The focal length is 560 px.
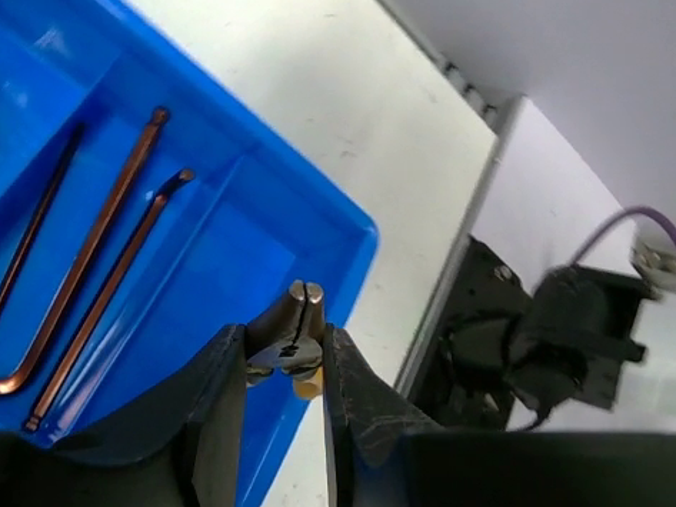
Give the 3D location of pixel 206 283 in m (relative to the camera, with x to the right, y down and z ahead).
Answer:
(-0.083, 0.019, 0.348)

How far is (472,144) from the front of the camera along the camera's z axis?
53.3cm

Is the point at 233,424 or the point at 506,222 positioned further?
the point at 506,222

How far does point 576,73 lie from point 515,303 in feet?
0.760

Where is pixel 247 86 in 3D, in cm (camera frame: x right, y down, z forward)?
(-6.4, -11.8, 39.9)

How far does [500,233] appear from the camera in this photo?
0.530 m

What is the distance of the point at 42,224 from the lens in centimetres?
29.7

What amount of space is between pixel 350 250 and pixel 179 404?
245 millimetres

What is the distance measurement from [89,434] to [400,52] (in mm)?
477

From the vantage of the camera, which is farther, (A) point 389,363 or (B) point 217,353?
(A) point 389,363

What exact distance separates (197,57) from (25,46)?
109 millimetres

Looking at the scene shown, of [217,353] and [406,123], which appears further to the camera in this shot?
[406,123]

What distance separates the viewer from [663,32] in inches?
19.57

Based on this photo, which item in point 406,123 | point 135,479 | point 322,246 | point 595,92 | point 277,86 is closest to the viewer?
point 135,479

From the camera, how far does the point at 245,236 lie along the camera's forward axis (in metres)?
0.370

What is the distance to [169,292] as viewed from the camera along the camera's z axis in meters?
0.333

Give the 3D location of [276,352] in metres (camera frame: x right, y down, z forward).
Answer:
(-0.016, 0.025, 0.140)

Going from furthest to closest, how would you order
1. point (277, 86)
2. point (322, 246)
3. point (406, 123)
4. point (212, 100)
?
point (406, 123)
point (277, 86)
point (322, 246)
point (212, 100)

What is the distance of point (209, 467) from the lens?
0.293ft

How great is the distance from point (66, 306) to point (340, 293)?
5.73 inches

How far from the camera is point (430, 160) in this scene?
49.6cm

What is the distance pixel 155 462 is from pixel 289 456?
32.5cm

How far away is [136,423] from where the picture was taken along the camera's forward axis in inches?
3.14
